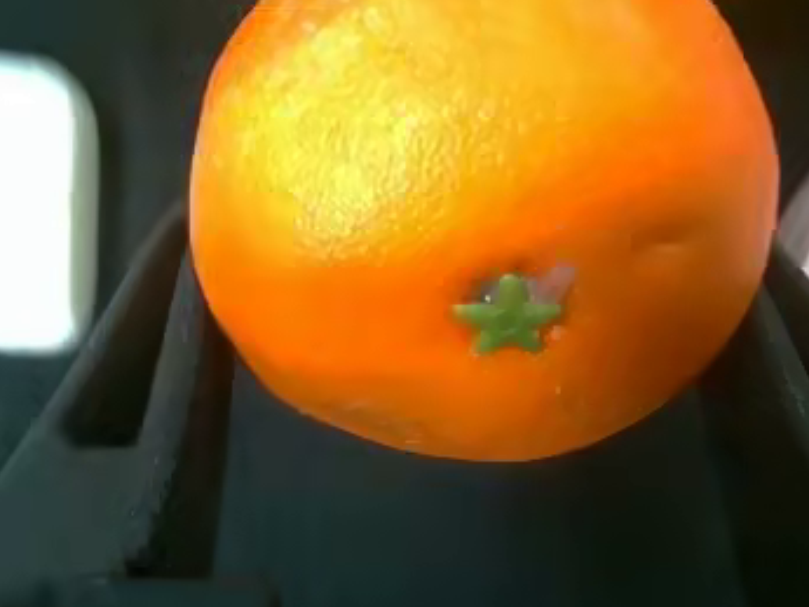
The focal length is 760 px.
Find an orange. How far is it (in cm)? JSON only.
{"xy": [486, 130], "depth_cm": 7.9}
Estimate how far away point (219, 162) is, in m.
0.09
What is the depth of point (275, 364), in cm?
9.6
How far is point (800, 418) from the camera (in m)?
0.09
